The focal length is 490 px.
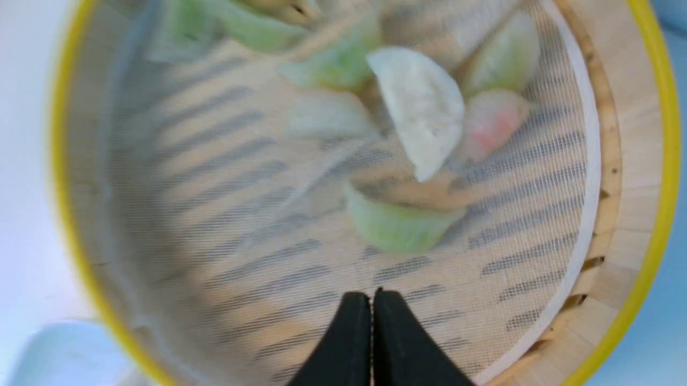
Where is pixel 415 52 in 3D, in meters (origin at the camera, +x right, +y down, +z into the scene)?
(0.028, -0.067, 0.218)

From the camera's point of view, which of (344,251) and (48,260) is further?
(48,260)

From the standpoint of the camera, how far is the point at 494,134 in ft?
0.73

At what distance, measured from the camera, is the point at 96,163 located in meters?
0.24

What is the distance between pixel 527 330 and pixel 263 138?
159 millimetres

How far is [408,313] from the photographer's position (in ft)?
0.33

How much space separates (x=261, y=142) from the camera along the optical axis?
0.25 meters

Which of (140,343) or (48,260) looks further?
(48,260)

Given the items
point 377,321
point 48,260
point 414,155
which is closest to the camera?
point 377,321

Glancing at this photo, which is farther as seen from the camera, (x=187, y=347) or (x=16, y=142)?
(x=16, y=142)

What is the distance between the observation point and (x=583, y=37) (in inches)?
8.79

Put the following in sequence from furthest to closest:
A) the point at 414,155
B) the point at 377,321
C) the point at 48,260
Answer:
1. the point at 48,260
2. the point at 414,155
3. the point at 377,321

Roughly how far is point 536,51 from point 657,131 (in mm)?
64

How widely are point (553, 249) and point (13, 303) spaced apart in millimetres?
310

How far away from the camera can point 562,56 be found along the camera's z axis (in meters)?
0.23

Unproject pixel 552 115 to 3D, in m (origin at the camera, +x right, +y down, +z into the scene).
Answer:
(0.093, -0.041, 0.231)

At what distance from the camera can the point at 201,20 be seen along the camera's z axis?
244 mm

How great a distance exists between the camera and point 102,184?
239 mm

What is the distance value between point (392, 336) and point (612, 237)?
156 mm

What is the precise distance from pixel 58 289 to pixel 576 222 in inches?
11.45

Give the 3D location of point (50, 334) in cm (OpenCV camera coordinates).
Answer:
(-17.7, 7.8, 28.5)

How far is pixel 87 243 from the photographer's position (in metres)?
0.22

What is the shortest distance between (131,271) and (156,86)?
94mm
